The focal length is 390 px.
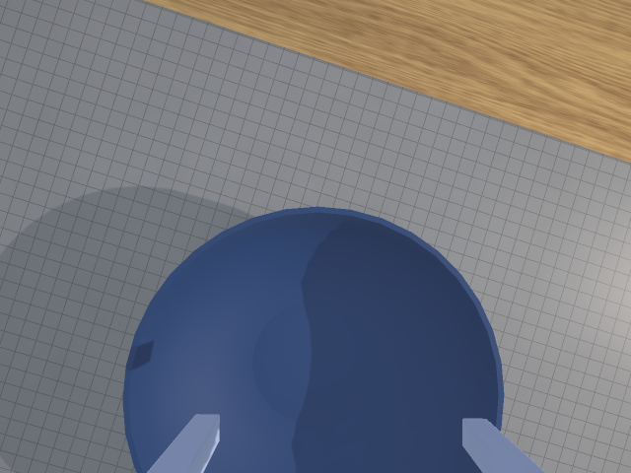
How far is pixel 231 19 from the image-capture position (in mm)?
1029

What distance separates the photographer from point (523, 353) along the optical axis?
0.872 ft

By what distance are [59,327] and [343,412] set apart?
193 millimetres

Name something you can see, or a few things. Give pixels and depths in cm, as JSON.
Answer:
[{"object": "bowl", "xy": [315, 351], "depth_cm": 25.6}]

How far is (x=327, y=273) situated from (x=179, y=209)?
106 mm

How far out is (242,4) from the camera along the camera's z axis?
3.383ft

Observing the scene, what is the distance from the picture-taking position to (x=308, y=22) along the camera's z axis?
3.407ft

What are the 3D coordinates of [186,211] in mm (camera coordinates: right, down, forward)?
(-85, -17, 257)

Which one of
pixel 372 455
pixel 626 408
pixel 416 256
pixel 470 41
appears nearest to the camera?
pixel 416 256

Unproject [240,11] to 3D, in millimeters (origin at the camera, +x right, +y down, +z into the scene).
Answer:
(-200, -596, 1031)

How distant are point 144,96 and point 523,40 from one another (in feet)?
3.756

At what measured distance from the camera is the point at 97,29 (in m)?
0.255

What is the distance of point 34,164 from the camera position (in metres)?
0.253

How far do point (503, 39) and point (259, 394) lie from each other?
116.7 cm

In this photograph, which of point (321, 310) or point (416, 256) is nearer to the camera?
point (416, 256)

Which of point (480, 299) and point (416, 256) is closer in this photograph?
point (416, 256)

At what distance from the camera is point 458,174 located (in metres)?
0.265

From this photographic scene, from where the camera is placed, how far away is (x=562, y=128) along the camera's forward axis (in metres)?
1.067
